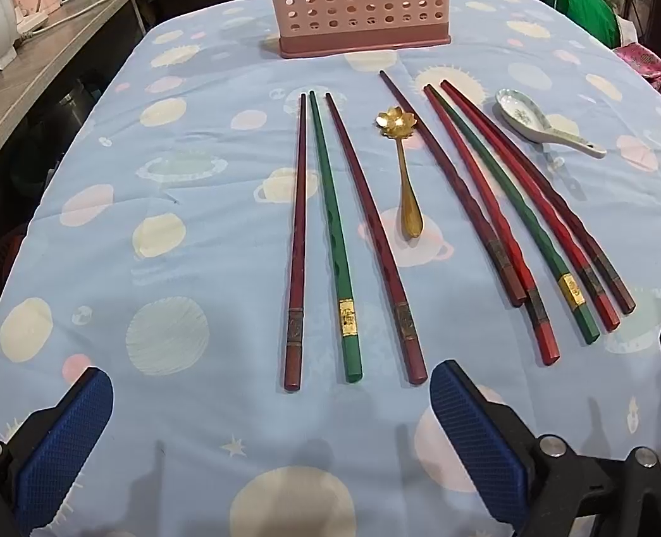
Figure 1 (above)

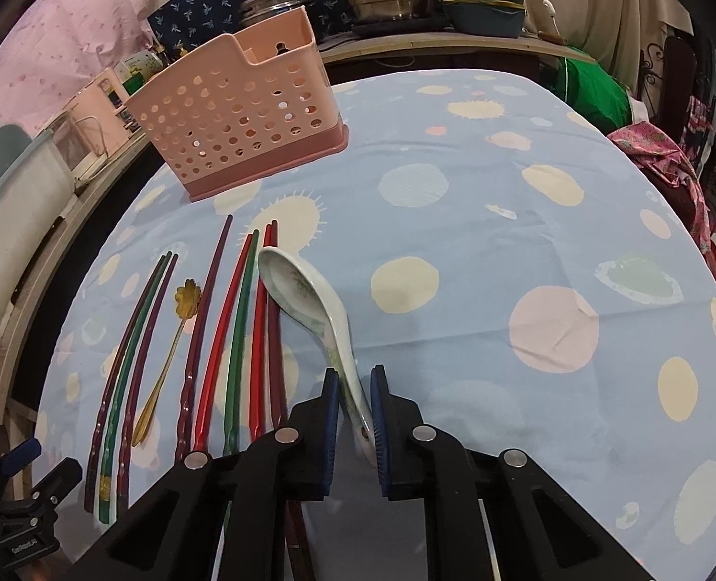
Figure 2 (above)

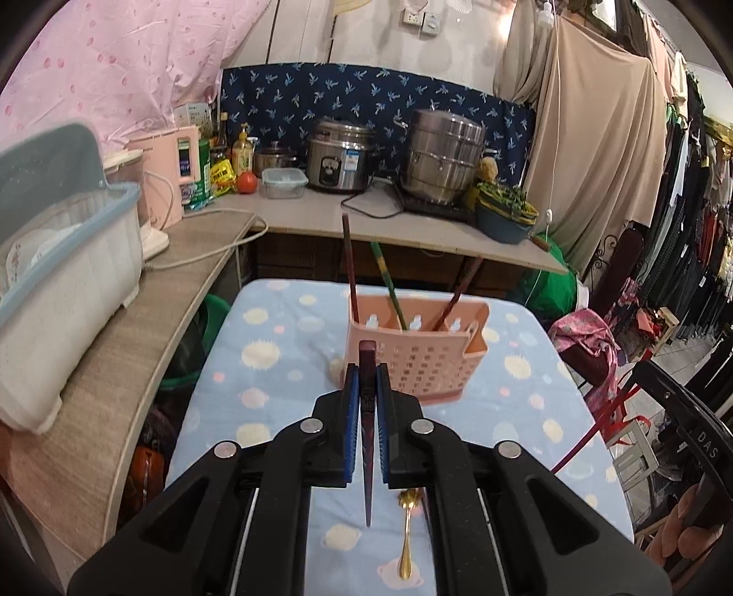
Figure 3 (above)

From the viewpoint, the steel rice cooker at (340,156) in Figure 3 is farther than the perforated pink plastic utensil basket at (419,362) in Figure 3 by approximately 54 cm.
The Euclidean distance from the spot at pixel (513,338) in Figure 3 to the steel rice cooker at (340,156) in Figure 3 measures 77 cm.
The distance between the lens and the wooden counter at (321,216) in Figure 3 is 79 cm.
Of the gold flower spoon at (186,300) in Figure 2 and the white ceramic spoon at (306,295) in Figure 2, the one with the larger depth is the gold flower spoon.
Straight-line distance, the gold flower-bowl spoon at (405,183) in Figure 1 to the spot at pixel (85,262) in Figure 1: 21 cm.
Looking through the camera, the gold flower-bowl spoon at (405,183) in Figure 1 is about 24 cm away.
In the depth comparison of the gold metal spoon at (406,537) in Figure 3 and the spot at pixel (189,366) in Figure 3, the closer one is the gold metal spoon at (406,537) in Figure 3.
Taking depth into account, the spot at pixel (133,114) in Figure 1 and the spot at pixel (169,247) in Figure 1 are 19 cm apart.
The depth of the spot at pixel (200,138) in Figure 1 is 28 cm.
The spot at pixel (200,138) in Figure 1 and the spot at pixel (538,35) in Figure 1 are 43 cm apart.
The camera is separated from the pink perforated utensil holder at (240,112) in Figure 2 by 21 cm.
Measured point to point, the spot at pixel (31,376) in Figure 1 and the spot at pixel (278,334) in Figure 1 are 15 cm apart.
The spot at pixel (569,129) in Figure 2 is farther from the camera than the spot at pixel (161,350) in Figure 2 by 4 cm.
